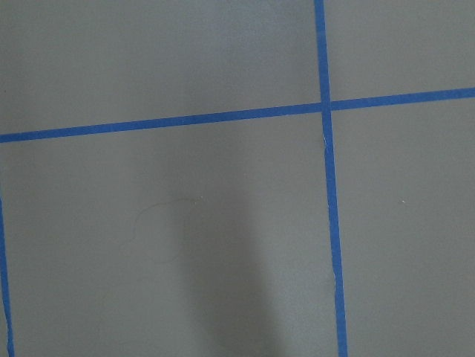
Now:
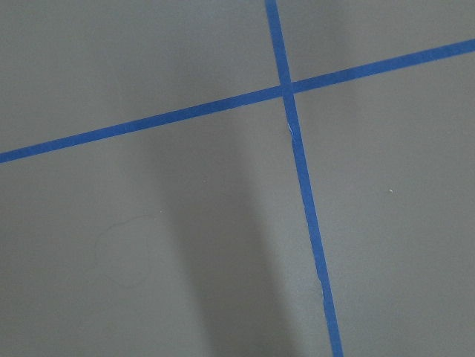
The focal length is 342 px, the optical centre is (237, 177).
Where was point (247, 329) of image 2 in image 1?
[264, 313]
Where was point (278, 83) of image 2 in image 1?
[319, 101]
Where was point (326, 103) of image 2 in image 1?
[357, 122]
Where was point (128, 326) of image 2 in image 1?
[153, 300]
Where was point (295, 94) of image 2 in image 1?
[332, 111]
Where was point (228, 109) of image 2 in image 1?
[274, 116]
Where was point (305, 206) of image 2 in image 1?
[329, 206]
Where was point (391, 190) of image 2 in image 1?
[403, 201]
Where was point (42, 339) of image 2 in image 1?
[68, 305]
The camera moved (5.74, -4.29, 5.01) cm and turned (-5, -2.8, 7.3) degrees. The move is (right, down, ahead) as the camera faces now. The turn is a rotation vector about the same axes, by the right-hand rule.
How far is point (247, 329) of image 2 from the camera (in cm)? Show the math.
Same point in image 1: (264, 313)
Lens distortion: small
With the camera's turn undone = (264, 313) rotated by (5, 2.8, -7.3) degrees = (295, 275)
Disparity in y = 275 - 329 = -54 px
Pixels from centre = 275 - 177 = 98 px
Depth = (focal length * move down - pixels from centre * move ahead) / disparity = (342 * (-4.29) - 98 * 5.01) / (-54) = (-1467.18 - 490.98) / (-54) = -1958.16 / (-54) = 36.3 cm
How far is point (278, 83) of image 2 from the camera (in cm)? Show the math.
Same point in image 1: (319, 101)
Lens distortion: small
With the camera's turn undone = (319, 101) rotated by (5, 2.8, -7.3) degrees = (326, 56)
Disparity in x = 326 - 278 = 48 px
Pixels from centre = 326 - 237 = 89 px
Depth = (focal length * move right - pixels from centre * move ahead) / disparity = (342 * 5.74 - 89 * 5.01) / 48 = (1963.08 - 445.89) / 48 = 1517.19 / 48 = 31.6 cm
